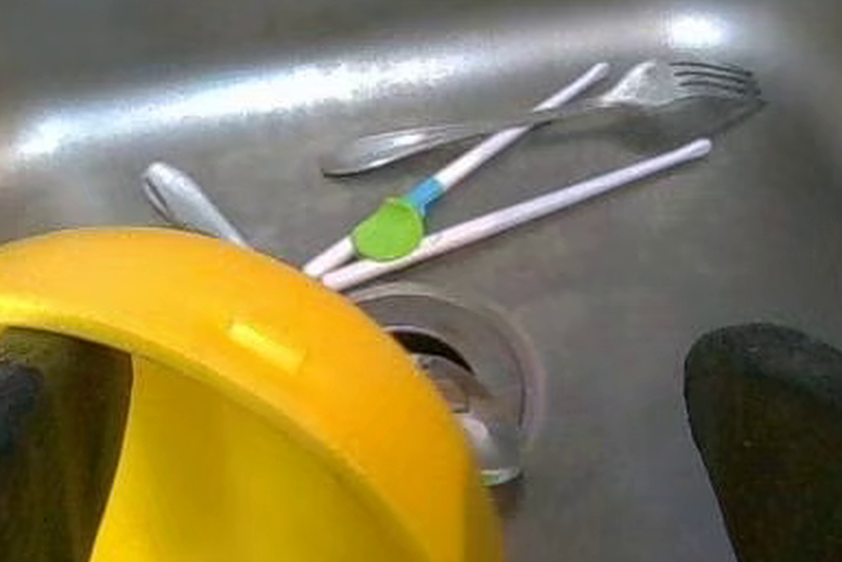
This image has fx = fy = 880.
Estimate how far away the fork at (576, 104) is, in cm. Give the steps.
True size ~ 15.9 cm
Edges: (347, 143), (753, 74)
Size in the image = sqrt((753 - 347)**2 + (143 - 74)**2) = 412 px
Depth = focal length * true size / size in the image = 880 * 15.9 / 412 = 34.0 cm
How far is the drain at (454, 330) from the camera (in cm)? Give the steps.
True size ~ 6.5 cm
Edges: (396, 285), (543, 399)
Size in the image = sqrt((543 - 396)**2 + (399 - 285)**2) = 186 px
Depth = focal length * true size / size in the image = 880 * 6.5 / 186 = 30.8 cm
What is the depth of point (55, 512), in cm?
7.7
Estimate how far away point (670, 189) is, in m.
0.331
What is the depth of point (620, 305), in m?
0.308
